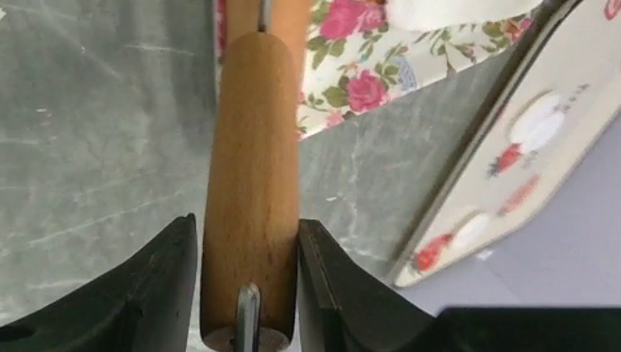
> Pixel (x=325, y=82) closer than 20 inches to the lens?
Yes
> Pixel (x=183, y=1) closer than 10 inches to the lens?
Yes
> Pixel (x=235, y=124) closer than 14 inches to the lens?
Yes
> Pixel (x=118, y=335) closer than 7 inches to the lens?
Yes
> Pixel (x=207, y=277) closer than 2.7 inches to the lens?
No
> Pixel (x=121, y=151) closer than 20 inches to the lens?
Yes
